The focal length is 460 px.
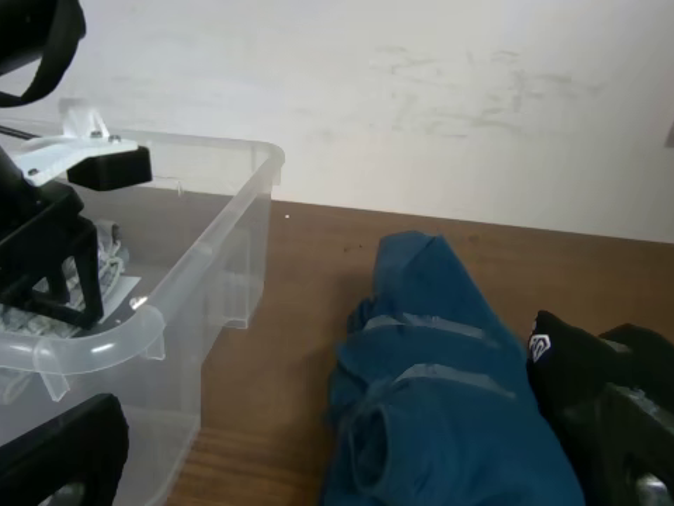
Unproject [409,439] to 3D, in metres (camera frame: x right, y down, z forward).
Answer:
(0.031, 0.080, 0.195)

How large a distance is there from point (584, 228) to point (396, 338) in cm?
44.4

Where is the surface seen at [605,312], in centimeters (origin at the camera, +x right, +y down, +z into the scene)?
(27.3, 6.1, 45.6)

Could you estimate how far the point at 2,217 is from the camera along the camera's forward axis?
0.24 m

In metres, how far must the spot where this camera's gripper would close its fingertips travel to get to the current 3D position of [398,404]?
0.13

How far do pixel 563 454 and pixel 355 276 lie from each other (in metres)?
0.28

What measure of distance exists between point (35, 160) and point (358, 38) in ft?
1.28

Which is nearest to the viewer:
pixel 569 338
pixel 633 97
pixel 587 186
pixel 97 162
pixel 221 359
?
pixel 97 162

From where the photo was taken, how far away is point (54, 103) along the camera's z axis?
617 mm

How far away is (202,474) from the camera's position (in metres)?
0.27

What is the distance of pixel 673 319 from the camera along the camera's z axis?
45.1 cm

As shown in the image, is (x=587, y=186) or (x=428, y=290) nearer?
(x=428, y=290)

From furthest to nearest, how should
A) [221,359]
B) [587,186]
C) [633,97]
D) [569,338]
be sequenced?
[587,186] > [633,97] > [221,359] > [569,338]

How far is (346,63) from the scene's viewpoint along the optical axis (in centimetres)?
54.9

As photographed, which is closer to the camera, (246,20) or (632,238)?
(246,20)

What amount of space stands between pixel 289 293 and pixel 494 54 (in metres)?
0.36

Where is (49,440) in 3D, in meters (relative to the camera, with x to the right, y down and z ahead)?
(-0.045, 0.030, 0.072)

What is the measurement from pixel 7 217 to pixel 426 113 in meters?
0.46

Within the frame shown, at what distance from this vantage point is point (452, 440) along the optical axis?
0.20m

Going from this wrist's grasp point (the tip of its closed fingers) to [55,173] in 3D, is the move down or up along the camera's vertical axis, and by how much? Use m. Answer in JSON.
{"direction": "up", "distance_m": 0.082}

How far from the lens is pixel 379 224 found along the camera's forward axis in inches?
23.61

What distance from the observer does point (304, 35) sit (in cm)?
54.0

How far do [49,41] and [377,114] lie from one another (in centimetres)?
40.0

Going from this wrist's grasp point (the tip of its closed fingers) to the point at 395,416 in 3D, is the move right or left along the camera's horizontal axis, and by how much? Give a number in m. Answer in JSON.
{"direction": "right", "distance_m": 0.025}

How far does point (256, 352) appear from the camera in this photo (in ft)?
1.22

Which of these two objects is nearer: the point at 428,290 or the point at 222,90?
the point at 428,290

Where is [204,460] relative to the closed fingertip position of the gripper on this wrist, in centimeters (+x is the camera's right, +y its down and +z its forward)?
(-8.3, 9.4, 18.8)
